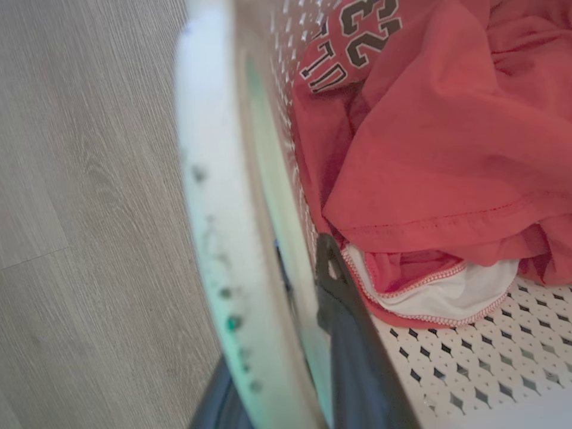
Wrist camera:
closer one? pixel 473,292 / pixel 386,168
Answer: pixel 386,168
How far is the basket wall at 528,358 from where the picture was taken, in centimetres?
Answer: 14.1
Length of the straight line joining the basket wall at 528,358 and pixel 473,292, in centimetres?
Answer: 4.1
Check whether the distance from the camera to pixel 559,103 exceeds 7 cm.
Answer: Yes
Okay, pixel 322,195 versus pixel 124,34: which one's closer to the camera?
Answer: pixel 322,195
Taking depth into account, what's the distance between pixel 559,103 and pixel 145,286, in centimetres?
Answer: 46.3
